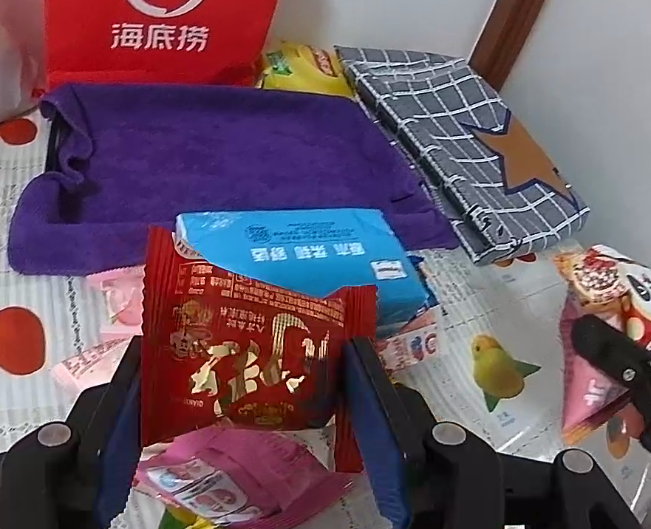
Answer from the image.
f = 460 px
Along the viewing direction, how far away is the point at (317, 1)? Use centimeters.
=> 53.4 cm
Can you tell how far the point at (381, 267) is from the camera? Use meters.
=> 0.304 m
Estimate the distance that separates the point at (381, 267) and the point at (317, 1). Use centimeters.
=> 42.1 cm
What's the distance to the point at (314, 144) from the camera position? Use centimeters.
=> 47.8 cm
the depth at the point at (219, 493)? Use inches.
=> 6.9 in
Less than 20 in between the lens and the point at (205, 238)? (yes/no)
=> Yes
